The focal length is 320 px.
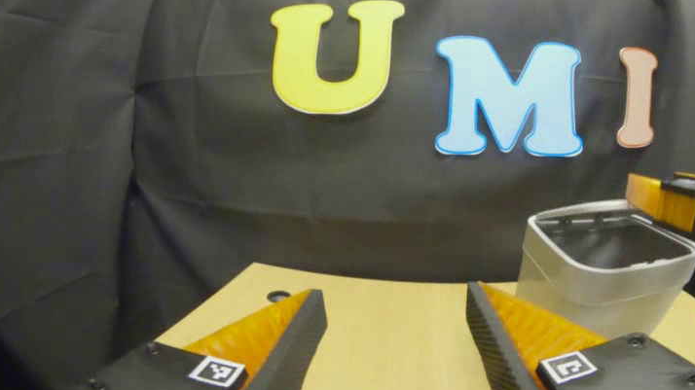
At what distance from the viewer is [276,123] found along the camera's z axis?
774 millimetres

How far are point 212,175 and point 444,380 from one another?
801mm

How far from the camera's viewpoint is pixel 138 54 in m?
0.787

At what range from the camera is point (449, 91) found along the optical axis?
26.42 inches

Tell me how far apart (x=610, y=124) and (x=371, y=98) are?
2.118ft

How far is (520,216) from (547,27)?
0.567m

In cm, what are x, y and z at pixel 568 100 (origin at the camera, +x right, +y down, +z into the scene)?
(53.0, -24.7, 57.8)

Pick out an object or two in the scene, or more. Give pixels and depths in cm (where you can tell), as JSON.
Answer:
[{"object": "bin", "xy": [607, 263]}, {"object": "desk", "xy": [393, 389], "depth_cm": 42.5}]

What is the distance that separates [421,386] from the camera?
0.427 m

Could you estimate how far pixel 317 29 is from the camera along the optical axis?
695mm

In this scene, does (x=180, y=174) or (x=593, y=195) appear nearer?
(x=593, y=195)

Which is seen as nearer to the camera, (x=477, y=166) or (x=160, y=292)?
(x=477, y=166)

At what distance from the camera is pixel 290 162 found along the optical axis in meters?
0.795

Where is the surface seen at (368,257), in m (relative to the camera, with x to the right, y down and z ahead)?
(0.053, 0.191, 0.822)

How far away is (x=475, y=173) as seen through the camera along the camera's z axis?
694 mm

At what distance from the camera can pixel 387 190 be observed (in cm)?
76.2

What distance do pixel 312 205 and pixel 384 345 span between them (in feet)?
1.422

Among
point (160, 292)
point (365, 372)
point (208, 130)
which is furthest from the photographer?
point (160, 292)
